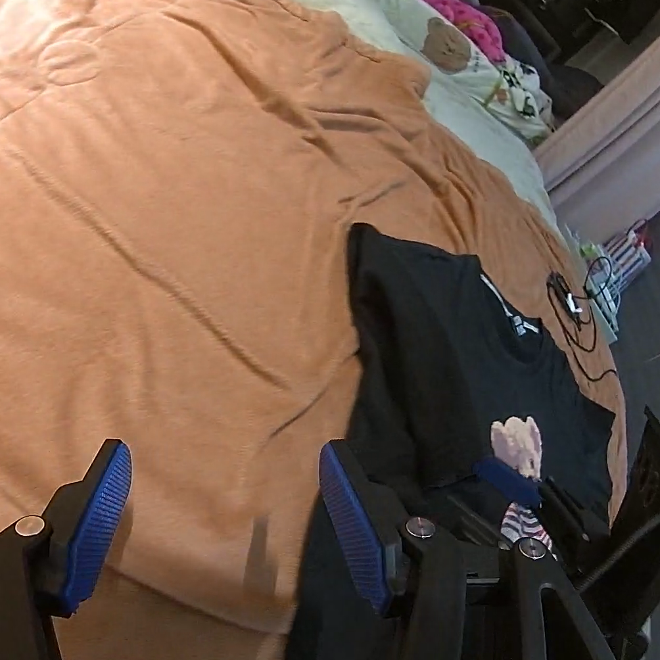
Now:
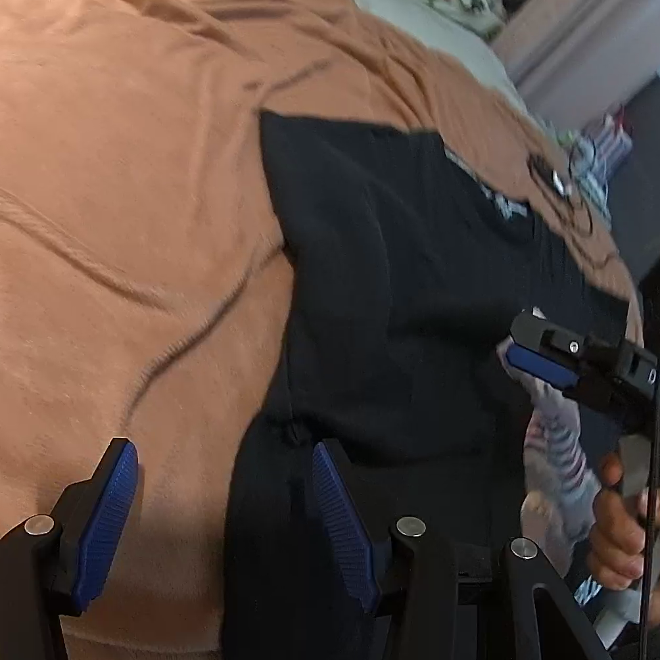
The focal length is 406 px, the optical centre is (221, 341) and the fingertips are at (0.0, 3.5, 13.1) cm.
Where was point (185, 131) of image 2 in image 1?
[296, 237]
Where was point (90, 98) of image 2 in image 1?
[223, 187]
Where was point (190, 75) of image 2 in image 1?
[301, 182]
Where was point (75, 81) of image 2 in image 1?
[211, 166]
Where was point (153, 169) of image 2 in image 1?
[273, 268]
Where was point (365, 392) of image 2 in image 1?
[399, 466]
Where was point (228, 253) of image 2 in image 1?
[322, 351]
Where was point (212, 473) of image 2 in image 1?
[299, 508]
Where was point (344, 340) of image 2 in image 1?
[391, 428]
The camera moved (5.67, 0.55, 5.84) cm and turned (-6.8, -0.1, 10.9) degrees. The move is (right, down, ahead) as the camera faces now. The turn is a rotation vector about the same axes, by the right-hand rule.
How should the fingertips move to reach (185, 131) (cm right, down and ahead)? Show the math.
Match in image 1: (296, 237)
Lens distortion: too large to triangulate
Estimated depth ≈ 20.9 cm
Right of the camera ≈ -2.1 cm
Down from the camera ≈ -12.0 cm
From the fingertips = (right, down, depth) - fingertips = (-2.1, -12.0, 20.9) - (0.0, 3.5, 13.1) = (-2.1, -15.5, 7.8) cm
Between the fingers? no
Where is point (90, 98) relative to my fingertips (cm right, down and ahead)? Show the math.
Match in image 1: (223, 187)
Lens distortion: too large to triangulate
Estimated depth ≈ 19.4 cm
Right of the camera ≈ -7.5 cm
Down from the camera ≈ -14.0 cm
From the fingertips = (right, down, depth) - fingertips = (-7.5, -14.0, 19.4) - (0.0, 3.5, 13.1) = (-7.5, -17.5, 6.3) cm
Between the fingers? no
